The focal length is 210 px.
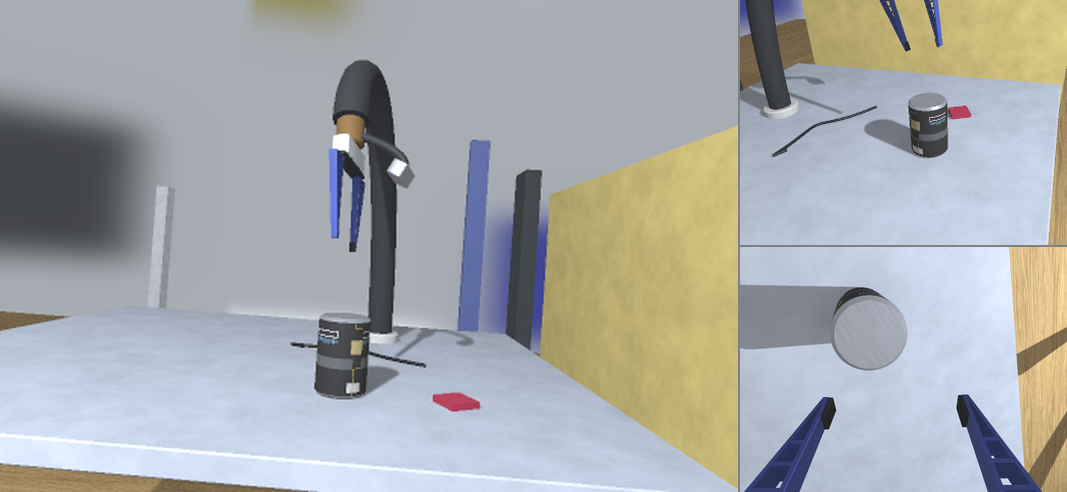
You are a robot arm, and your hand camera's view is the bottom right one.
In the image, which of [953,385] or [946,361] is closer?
[946,361]

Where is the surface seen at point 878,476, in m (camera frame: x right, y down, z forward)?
(-0.051, 0.222, 0.438)

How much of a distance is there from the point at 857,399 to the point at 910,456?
0.582ft

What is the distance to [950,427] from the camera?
42.8cm

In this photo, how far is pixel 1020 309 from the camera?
3.879ft

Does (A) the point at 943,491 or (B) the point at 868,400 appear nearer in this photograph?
(B) the point at 868,400

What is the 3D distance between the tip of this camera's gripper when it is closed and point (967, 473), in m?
0.477

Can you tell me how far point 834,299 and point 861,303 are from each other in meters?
0.114

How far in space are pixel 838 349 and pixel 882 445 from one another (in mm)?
265

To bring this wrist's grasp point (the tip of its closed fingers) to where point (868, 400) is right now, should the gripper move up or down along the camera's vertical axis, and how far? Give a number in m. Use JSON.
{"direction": "down", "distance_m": 0.034}

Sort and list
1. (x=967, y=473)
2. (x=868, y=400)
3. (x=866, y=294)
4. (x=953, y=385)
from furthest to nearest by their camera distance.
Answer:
(x=967, y=473) > (x=953, y=385) > (x=868, y=400) > (x=866, y=294)

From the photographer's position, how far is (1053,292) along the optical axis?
118.7cm

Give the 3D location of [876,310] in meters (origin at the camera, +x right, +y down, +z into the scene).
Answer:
(-0.024, -0.053, 0.192)

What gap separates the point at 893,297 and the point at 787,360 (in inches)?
6.78

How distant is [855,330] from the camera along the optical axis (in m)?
0.195

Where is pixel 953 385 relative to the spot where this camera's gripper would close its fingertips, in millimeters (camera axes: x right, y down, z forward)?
(96, 10, 269)

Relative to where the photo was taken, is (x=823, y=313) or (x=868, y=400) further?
(x=868, y=400)

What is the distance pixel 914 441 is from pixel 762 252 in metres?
0.378

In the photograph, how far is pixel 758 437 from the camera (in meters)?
0.338

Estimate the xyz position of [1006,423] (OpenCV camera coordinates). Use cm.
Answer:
(22.3, 11.6, 46.1)

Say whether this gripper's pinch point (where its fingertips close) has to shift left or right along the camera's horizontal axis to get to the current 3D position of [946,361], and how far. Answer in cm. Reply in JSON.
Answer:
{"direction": "right", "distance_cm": 7.7}

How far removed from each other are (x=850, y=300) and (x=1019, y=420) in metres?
0.450

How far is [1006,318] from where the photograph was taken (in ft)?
1.159

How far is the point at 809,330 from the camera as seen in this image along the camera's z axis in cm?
28.9

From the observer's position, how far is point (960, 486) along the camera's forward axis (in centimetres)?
52.0

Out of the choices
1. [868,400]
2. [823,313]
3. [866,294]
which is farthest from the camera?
[868,400]

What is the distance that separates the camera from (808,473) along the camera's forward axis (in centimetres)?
39.1
